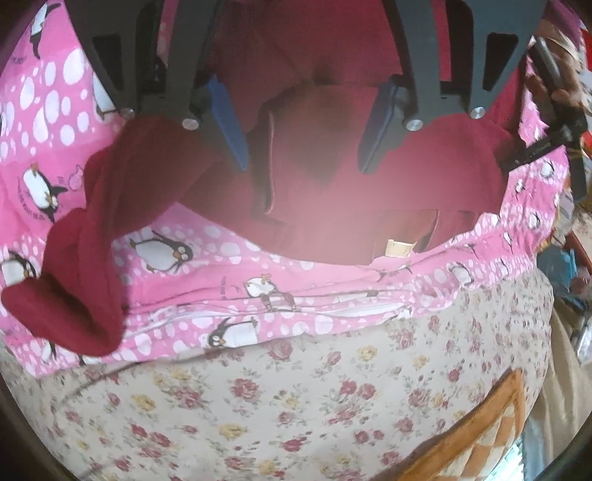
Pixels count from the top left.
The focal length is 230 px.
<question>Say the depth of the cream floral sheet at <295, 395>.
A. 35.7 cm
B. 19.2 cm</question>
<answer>B</answer>
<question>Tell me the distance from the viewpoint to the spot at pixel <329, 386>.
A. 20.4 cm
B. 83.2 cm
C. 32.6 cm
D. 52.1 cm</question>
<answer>A</answer>
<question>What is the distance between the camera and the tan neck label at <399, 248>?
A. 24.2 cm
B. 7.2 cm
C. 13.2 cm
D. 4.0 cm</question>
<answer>A</answer>
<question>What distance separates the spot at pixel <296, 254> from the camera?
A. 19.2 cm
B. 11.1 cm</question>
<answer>A</answer>
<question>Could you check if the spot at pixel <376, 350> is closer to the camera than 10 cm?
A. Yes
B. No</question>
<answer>B</answer>
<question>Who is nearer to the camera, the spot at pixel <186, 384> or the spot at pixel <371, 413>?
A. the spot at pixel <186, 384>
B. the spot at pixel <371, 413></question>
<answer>A</answer>
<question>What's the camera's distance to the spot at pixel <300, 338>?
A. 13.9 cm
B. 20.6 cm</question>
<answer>B</answer>
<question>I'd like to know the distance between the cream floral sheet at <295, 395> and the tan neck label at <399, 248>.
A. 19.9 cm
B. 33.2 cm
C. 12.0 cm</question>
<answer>A</answer>
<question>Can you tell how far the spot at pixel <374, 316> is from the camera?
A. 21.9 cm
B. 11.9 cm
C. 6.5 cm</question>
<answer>A</answer>
